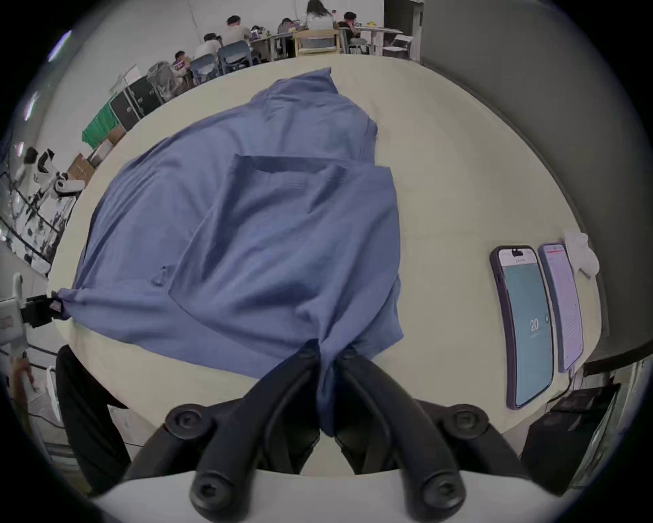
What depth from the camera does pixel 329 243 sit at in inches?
5.03

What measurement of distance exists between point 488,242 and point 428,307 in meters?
0.107

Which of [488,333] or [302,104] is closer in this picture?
[488,333]

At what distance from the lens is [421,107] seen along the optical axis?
11.11 inches

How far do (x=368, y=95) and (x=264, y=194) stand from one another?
363 mm

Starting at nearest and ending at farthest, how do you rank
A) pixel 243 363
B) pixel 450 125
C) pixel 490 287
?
pixel 243 363
pixel 490 287
pixel 450 125

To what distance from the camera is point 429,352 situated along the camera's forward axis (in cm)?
13.1

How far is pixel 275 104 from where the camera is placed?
10.49 inches

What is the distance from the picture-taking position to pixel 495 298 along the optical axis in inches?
5.32

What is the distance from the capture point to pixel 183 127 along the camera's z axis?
0.343 metres

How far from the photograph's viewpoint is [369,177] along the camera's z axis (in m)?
0.150

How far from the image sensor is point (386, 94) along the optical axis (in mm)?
308

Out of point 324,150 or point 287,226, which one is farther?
point 324,150

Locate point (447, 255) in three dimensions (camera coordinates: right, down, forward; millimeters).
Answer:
(110, -6, 154)

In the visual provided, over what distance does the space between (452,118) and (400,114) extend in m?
0.128

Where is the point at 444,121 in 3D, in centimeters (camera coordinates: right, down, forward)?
(22.3, -26.6, 25.8)

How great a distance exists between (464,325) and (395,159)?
19.7cm

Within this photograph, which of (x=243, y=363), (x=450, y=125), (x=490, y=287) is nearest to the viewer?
(x=243, y=363)

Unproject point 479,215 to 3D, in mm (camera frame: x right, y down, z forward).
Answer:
(171, -52, 169)

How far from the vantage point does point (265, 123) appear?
210mm

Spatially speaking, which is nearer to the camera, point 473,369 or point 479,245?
point 473,369

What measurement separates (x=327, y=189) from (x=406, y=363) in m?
0.152

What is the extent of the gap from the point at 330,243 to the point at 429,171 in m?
0.171
